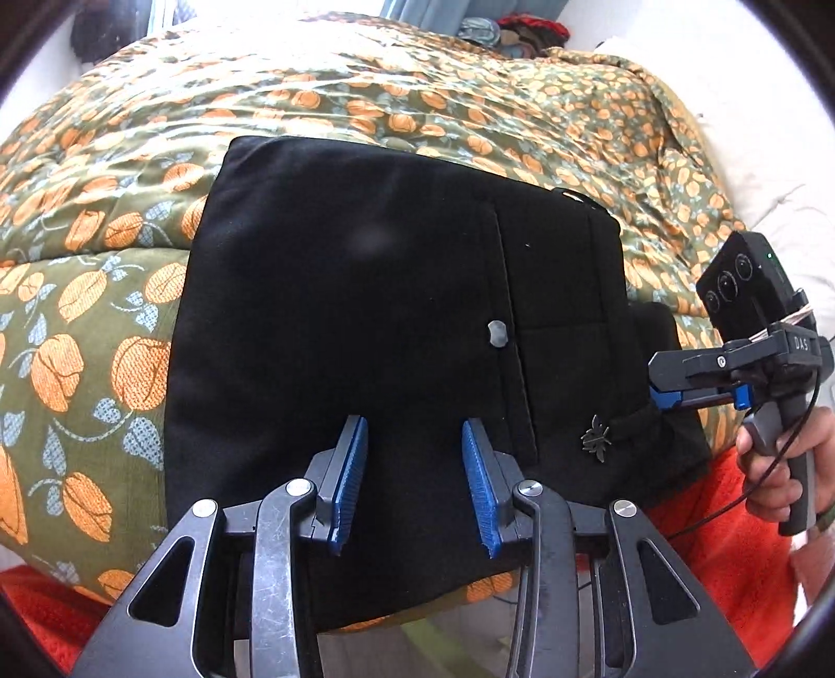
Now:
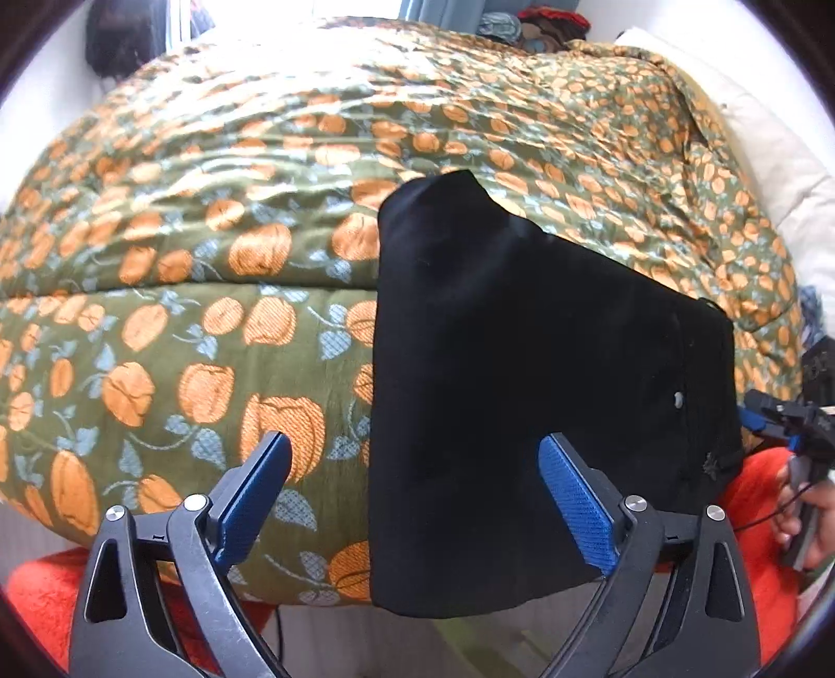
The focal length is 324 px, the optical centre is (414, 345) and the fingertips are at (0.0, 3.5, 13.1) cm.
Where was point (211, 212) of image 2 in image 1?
[168, 175]
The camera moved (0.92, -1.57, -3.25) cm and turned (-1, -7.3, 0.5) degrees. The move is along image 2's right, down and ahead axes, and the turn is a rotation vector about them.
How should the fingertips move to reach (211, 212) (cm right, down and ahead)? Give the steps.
Match in image 1: (168, 175)
Lens distortion: too large to triangulate
Depth by eye ≈ 21.3 cm
Right of the camera ≈ -16.9 cm
Down from the camera ≈ -11.1 cm
Offset = (right, down, depth) − fingertips = (-16.9, -11.1, 21.3) − (0.0, 3.5, 13.1) = (-16.9, -14.6, 8.2) cm
Would the fingertips close on that exact spot? no
